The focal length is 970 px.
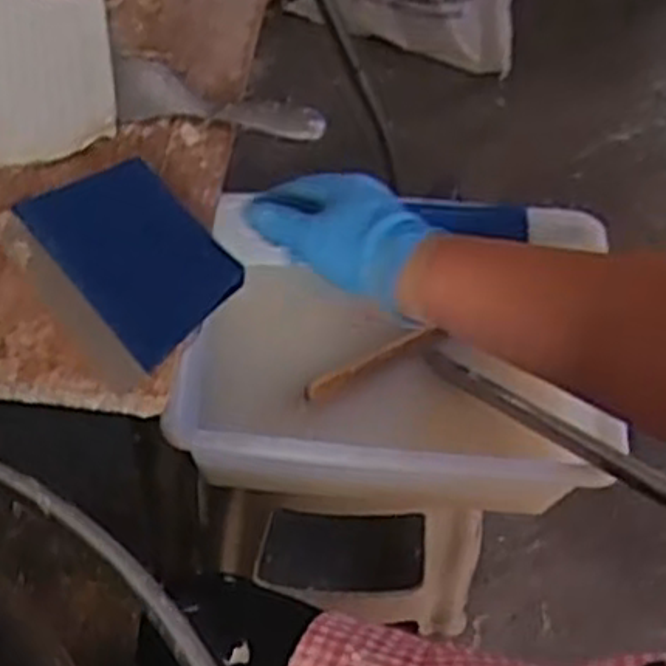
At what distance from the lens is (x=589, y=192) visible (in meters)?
1.562

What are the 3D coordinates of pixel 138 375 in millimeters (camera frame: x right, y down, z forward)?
(-127, 27, 627)

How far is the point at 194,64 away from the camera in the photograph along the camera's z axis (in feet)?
2.760

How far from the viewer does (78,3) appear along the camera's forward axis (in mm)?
887

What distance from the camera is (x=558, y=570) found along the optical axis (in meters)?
1.143

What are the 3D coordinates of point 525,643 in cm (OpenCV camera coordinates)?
(21.6, 35.1, 110.1)

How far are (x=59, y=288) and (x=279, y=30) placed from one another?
54.42 inches

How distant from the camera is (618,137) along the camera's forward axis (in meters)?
1.609

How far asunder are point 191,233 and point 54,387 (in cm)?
15.3

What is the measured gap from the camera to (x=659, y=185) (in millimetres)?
1554

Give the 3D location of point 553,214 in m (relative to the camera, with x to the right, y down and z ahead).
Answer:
(0.184, -0.096, 0.913)

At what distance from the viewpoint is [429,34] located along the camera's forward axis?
1.757 meters

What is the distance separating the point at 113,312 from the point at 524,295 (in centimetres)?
27.6

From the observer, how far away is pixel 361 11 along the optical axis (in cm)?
181.0

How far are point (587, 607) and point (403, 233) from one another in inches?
27.63

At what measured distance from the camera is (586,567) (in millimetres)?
1149

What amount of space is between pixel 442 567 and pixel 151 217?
51.5 centimetres
